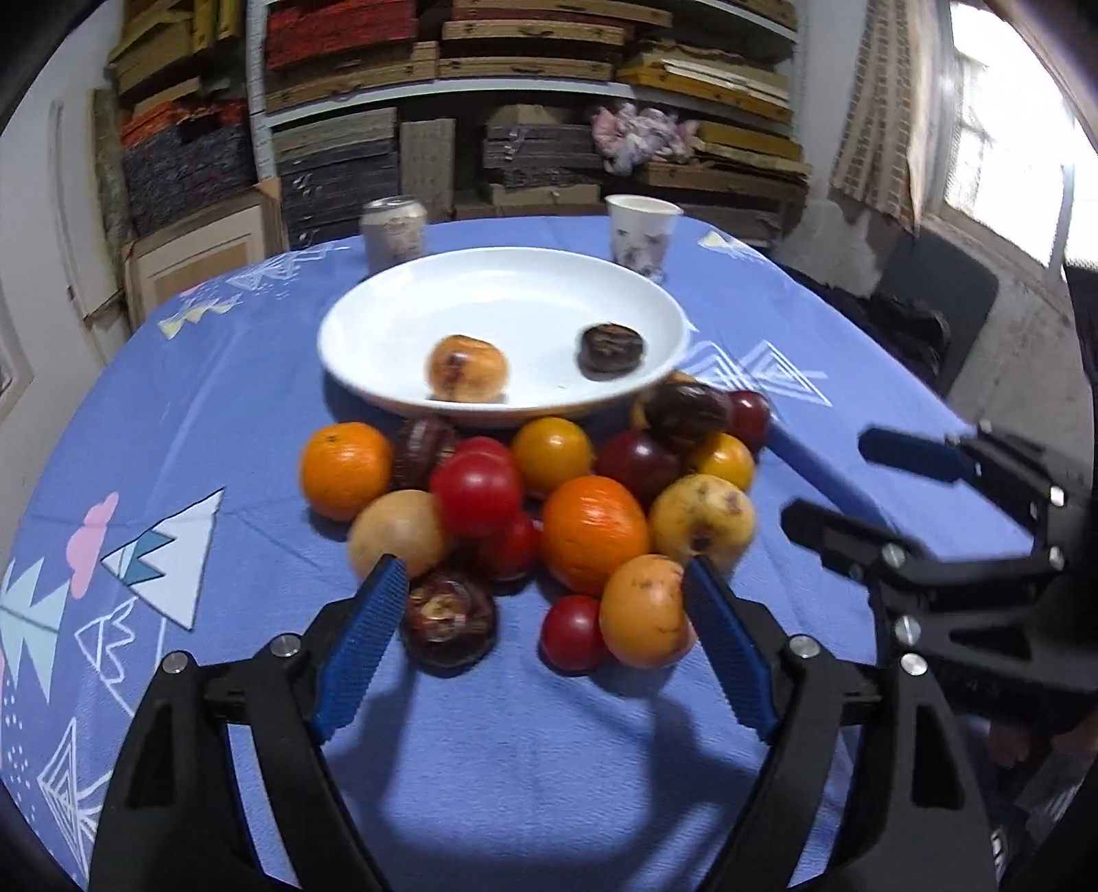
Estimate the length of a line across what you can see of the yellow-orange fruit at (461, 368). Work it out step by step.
True size ≈ 4.3 cm
Endpoints: (427, 366), (508, 372)
Size in pixels = √((508 - 427)² + (372 - 366)²) = 81 px
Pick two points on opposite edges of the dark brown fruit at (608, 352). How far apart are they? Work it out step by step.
True size ≈ 4.1 cm
Endpoints: (579, 348), (642, 357)
Size in pixels = √((642 - 579)² + (357 - 348)²) = 64 px
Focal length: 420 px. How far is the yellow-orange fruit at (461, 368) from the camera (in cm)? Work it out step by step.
Distance = focal length · true size / size in pixels = 420 · 4.3 / 81 = 22.3 cm
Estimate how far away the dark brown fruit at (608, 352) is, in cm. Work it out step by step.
Distance = focal length · true size / size in pixels = 420 · 4.1 / 64 = 26.9 cm
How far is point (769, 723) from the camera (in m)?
0.056
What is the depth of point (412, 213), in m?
0.341
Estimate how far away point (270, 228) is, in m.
0.938
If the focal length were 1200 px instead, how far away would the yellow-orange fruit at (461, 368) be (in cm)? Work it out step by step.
Distance = focal length · true size / size in pixels = 1200 · 4.3 / 81 = 63.7 cm
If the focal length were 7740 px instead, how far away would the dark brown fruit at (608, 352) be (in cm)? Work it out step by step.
Distance = focal length · true size / size in pixels = 7740 · 4.1 / 64 = 495.8 cm
